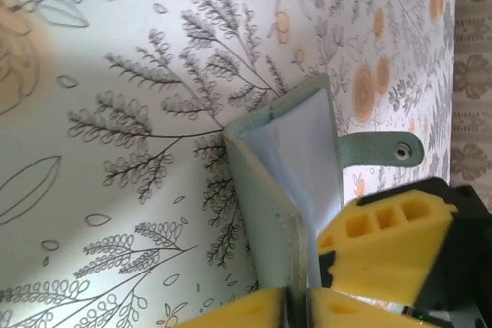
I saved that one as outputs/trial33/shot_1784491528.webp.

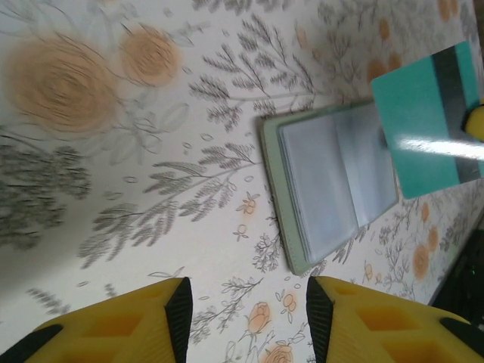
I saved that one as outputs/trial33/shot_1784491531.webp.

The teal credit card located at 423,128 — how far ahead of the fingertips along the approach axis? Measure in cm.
Around 10.6 cm to go.
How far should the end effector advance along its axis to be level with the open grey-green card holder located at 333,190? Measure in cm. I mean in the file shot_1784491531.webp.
About 12.1 cm along the axis.
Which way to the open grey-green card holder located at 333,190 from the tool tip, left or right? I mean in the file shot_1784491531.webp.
For the open grey-green card holder located at 333,190, it's right.
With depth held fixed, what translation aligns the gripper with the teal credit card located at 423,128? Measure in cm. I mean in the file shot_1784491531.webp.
Just 10.7 cm right and 2.3 cm up.
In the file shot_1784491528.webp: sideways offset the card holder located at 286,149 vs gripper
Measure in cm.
It comes to 0.3 cm left.
